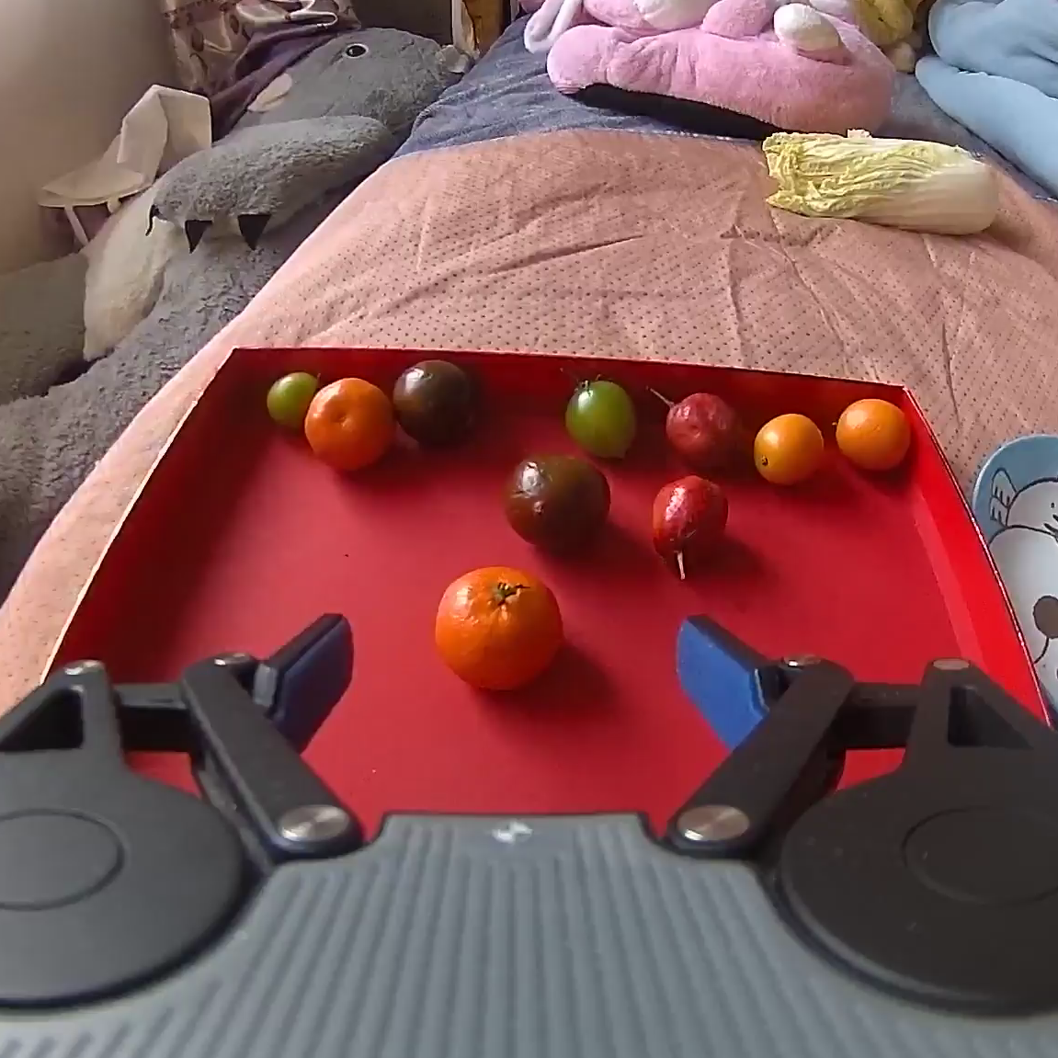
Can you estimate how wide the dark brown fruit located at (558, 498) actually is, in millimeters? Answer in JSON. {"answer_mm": 40}
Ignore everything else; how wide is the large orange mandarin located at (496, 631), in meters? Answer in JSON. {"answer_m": 0.041}
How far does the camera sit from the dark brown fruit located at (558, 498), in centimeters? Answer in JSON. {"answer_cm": 24.8}
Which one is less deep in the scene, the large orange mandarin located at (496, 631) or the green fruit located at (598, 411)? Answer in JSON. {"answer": "large orange mandarin"}
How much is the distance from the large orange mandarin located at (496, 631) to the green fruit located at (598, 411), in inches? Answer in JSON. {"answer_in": 4.8}
